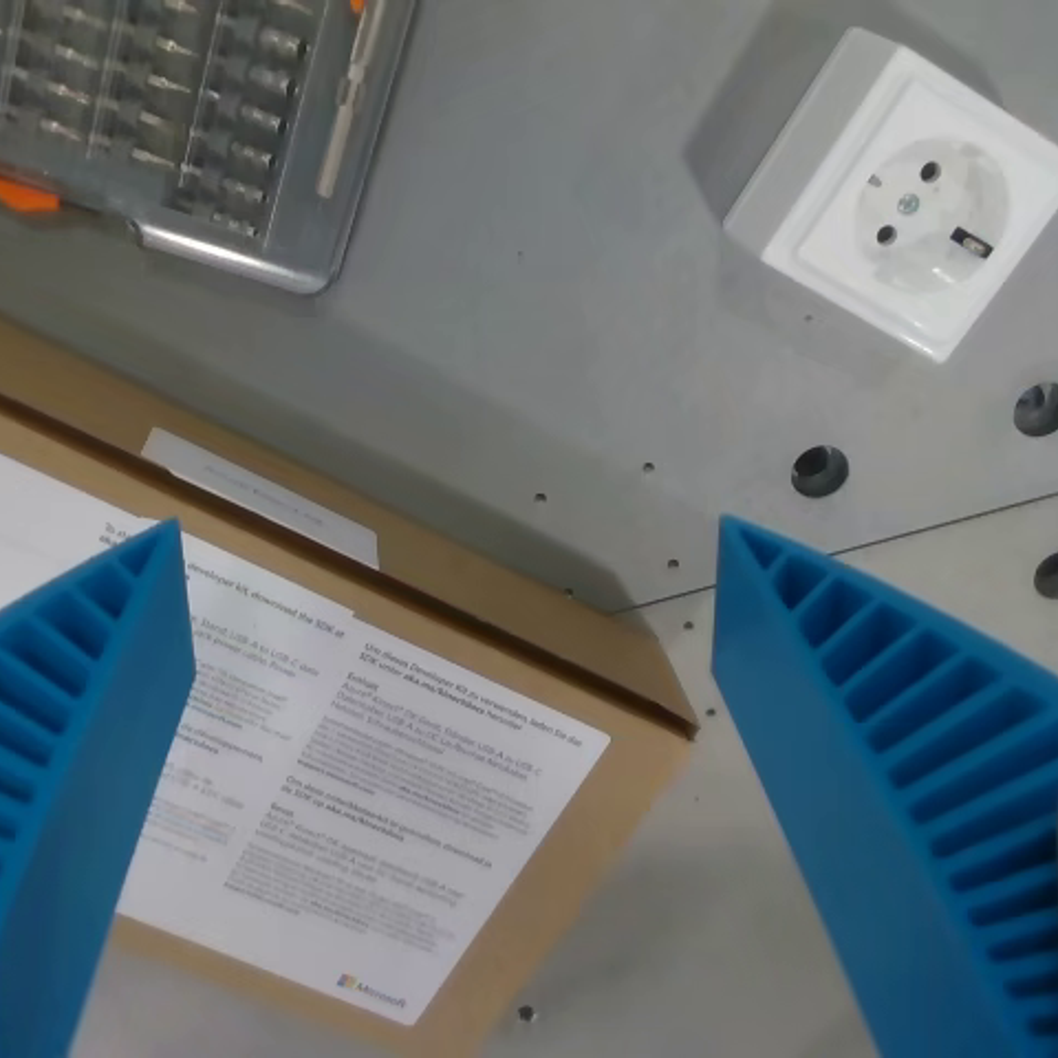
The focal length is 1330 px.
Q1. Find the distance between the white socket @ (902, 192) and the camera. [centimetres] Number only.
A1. 35.8

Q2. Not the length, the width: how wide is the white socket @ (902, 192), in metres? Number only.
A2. 0.073

